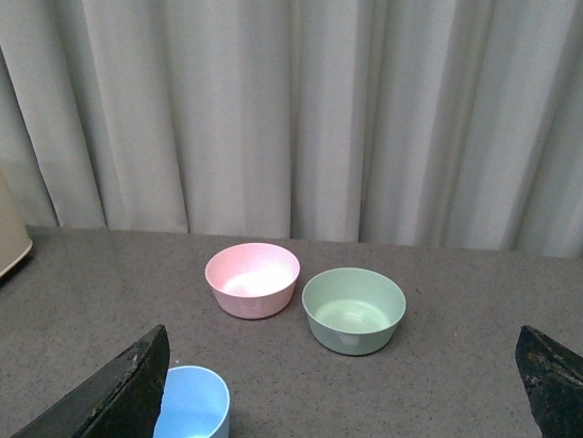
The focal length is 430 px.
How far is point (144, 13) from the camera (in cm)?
54.1
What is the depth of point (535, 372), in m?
0.09
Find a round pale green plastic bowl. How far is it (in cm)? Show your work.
Position in the image: (354, 306)
Edge pixels: (306, 311), (403, 311)
Size in the image = 403 - 306 = 97 px
Physical size ~ 11.2 cm
Depth = focal length * physical size / size in the image = 430 * 11.2 / 97 = 49.6 cm
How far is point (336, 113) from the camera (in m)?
0.59
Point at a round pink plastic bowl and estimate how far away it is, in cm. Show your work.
Position in the image: (250, 276)
Edge pixels: (207, 280), (296, 280)
Size in the image = 296 - 207 = 89 px
Physical size ~ 11.2 cm
Depth = focal length * physical size / size in the image = 430 * 11.2 / 89 = 54.1 cm
